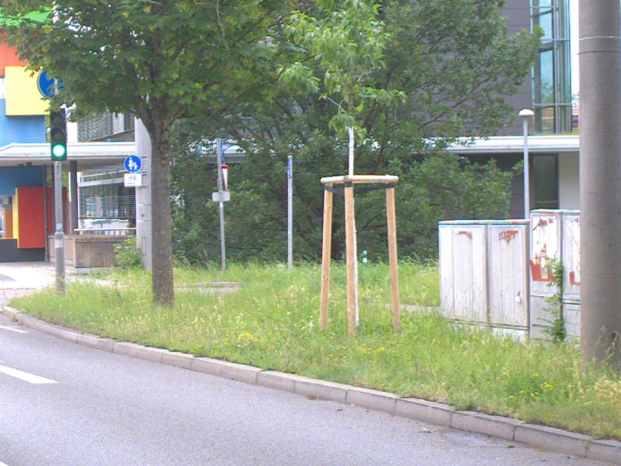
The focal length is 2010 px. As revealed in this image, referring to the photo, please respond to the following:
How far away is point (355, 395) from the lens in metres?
16.3

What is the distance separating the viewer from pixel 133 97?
27.4 metres

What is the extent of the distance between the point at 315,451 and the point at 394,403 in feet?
8.61

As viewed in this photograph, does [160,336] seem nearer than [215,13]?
Yes

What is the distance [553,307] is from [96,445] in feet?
23.7

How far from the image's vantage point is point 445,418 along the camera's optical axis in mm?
14757

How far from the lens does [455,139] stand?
50342mm

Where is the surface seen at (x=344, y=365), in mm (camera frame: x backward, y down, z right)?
(-17918, 1174, 302)

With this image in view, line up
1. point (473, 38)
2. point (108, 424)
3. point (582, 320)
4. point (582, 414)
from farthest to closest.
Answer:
point (473, 38) > point (582, 320) > point (108, 424) > point (582, 414)

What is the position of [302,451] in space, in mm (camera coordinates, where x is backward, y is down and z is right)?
(-13071, 1412, -56)

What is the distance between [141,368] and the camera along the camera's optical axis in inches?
806

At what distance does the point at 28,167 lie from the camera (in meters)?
67.2

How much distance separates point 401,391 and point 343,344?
2425 millimetres

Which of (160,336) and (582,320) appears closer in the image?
(582,320)

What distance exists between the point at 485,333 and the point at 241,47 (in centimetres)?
791

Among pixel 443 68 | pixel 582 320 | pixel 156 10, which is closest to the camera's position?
pixel 582 320

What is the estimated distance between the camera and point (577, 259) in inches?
751

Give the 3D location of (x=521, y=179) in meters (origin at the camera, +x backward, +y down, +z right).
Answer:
(-52.88, -1.40, 5.52)

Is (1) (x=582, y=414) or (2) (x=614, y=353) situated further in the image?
(2) (x=614, y=353)

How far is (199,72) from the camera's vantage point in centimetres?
2772

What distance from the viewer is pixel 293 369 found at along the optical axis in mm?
18248

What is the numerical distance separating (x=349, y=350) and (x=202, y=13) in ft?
27.2

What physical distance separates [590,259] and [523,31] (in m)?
35.7
